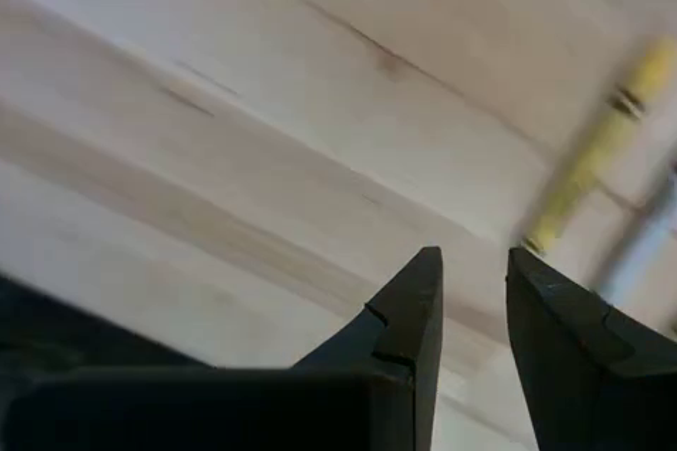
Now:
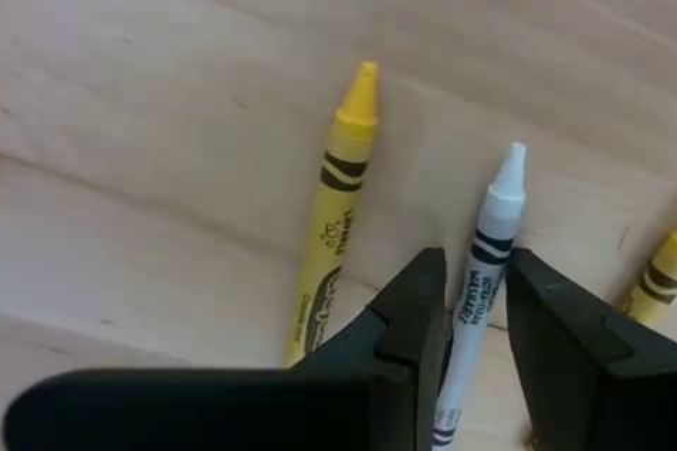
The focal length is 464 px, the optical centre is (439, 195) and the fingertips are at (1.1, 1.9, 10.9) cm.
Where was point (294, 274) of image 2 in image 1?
[555, 174]
